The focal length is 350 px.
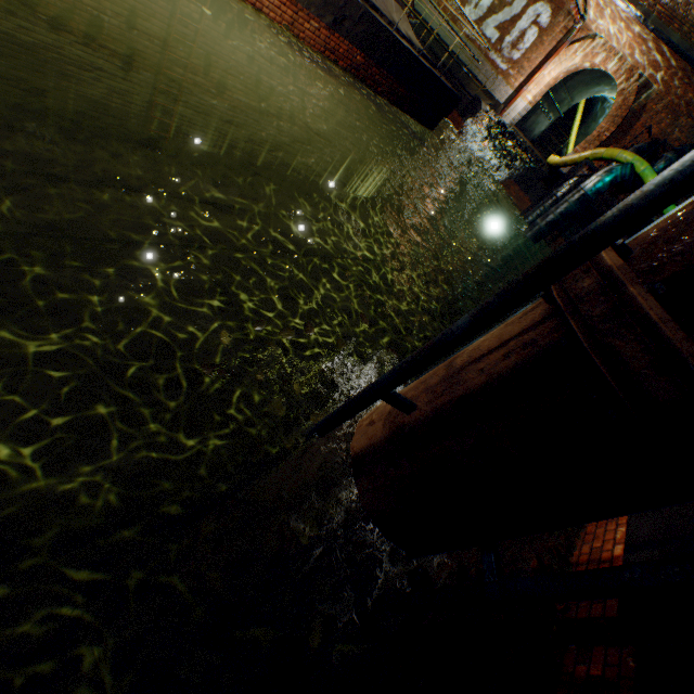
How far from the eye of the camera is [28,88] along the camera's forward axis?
6027 millimetres

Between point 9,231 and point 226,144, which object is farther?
point 226,144

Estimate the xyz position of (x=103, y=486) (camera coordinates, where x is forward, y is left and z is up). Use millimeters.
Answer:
(4695, 3294, -1885)

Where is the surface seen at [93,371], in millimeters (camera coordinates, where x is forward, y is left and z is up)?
(5480, 3999, -385)

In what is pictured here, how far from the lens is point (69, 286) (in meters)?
5.92

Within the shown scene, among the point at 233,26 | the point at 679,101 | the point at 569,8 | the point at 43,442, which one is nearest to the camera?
the point at 43,442

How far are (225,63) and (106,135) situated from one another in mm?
2825

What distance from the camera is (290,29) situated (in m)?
7.21

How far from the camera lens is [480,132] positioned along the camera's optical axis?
15312 millimetres

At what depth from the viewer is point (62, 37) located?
18.7 feet

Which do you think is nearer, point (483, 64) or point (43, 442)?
point (43, 442)

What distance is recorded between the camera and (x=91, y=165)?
6.83m

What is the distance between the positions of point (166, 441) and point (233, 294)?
360 centimetres

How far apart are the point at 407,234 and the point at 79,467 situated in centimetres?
1489

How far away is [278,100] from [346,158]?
3.21 metres

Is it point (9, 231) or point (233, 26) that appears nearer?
point (9, 231)

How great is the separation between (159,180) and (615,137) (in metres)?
17.2

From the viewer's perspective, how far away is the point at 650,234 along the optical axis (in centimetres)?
134

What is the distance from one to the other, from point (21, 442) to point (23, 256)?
308 centimetres

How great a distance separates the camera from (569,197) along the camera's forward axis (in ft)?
36.9

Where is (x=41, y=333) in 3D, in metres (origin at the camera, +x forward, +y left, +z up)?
(5.33, 4.69, 0.21)

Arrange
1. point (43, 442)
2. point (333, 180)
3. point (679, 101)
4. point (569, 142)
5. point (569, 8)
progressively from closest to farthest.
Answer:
point (43, 442), point (333, 180), point (679, 101), point (569, 8), point (569, 142)

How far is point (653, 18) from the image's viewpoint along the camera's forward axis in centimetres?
963
